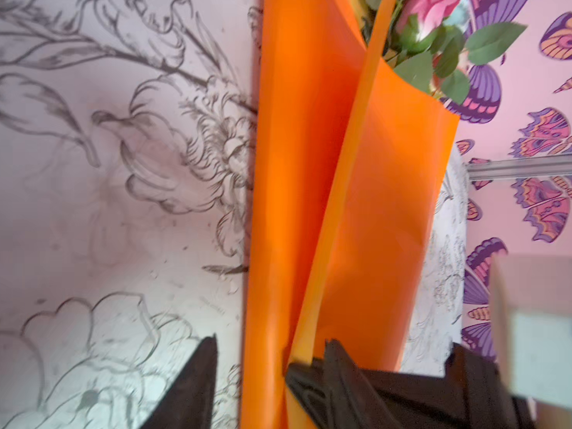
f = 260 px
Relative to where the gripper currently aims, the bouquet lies 16.5 centimeters right and 9.9 centimeters up.
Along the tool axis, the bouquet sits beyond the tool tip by 23.4 centimeters.
